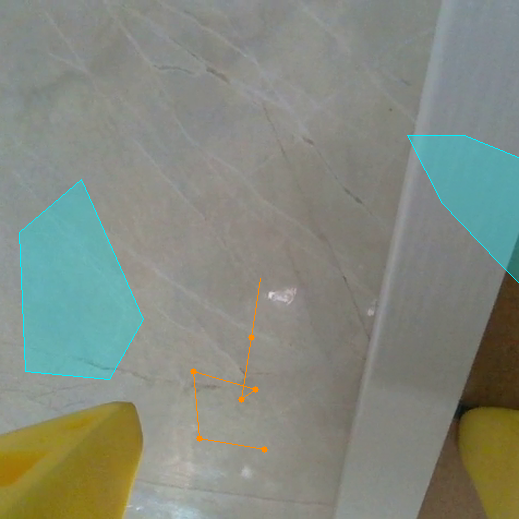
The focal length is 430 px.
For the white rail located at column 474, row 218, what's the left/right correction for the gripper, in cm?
right by 2.9 cm

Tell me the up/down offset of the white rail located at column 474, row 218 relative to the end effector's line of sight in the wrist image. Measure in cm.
up by 4.7 cm

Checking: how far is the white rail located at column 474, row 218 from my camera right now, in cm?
7.4 cm

